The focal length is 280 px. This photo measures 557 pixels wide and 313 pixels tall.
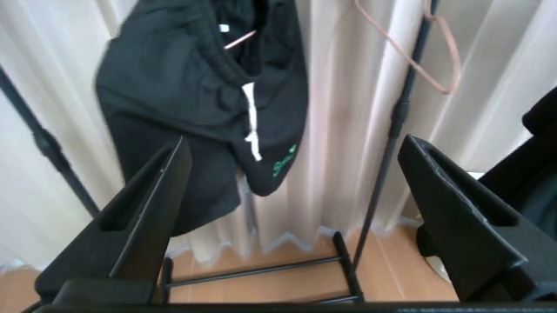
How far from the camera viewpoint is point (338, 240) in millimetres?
1301

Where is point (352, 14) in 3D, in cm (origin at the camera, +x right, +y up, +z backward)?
(19.2, 35.1, -70.4)

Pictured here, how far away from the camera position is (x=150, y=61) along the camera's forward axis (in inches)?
14.65

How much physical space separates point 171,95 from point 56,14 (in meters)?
0.416

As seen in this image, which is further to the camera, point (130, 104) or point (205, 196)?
point (205, 196)

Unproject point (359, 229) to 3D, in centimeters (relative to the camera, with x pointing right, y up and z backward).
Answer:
(40.5, -34.6, -136.5)

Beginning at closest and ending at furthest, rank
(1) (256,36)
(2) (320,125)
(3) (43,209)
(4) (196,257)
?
(1) (256,36) < (2) (320,125) < (3) (43,209) < (4) (196,257)

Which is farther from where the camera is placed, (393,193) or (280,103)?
(393,193)

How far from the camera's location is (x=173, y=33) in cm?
37.9

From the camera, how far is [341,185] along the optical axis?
1.110m

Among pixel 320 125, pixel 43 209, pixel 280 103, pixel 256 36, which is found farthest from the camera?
pixel 43 209

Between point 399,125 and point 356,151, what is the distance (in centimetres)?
31.5

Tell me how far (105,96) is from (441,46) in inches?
31.81

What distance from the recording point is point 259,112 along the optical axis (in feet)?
2.015

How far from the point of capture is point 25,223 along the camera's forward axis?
107.7 centimetres

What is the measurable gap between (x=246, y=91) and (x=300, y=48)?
25.0 cm

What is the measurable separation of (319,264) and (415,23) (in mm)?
972

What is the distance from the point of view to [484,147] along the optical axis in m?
1.064

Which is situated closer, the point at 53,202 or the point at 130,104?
the point at 130,104

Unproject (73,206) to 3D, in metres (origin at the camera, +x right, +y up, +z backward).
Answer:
(-0.712, -0.177, -1.012)

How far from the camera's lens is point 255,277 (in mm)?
1212

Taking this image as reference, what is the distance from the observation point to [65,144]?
0.847 m

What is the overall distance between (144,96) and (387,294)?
46.00 inches
